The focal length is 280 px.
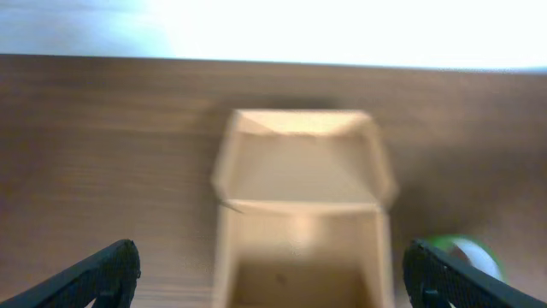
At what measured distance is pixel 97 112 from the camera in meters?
0.511

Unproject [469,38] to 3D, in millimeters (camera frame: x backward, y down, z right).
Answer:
(-419, -178, 297)

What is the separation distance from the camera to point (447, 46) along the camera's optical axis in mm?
441

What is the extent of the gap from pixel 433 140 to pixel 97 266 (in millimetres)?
500

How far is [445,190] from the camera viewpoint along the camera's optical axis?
43.4cm

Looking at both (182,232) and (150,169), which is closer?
(182,232)

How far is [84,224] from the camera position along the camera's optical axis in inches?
17.65

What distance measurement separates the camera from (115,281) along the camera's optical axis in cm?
8.2

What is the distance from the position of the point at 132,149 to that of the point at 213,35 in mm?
240

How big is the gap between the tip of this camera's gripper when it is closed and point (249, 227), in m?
0.351

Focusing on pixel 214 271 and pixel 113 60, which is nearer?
pixel 214 271

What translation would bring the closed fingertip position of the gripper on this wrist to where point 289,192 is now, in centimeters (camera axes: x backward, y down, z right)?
(-27.8, 1.7, 2.1)

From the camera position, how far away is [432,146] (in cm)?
45.7

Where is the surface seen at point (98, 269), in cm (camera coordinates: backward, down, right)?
(-7.4, 3.1, -4.7)

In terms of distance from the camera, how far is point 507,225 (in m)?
0.413

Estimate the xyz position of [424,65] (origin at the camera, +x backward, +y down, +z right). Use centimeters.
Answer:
(-49.2, -16.0, 26.8)

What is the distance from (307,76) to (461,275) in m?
0.473

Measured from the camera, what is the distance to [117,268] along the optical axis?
0.271ft

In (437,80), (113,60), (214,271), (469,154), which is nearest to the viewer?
(214,271)

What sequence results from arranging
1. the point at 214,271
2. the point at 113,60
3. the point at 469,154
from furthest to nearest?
the point at 113,60, the point at 469,154, the point at 214,271

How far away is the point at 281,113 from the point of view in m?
0.439

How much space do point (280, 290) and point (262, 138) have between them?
0.239m

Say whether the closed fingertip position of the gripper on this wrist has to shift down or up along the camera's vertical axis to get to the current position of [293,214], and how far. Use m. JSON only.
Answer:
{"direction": "down", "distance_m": 0.060}

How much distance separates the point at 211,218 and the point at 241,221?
48mm

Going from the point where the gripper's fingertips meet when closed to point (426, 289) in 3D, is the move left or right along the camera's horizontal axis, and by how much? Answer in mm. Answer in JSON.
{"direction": "right", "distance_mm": 47}

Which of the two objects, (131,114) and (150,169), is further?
(131,114)

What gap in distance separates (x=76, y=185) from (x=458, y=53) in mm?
679
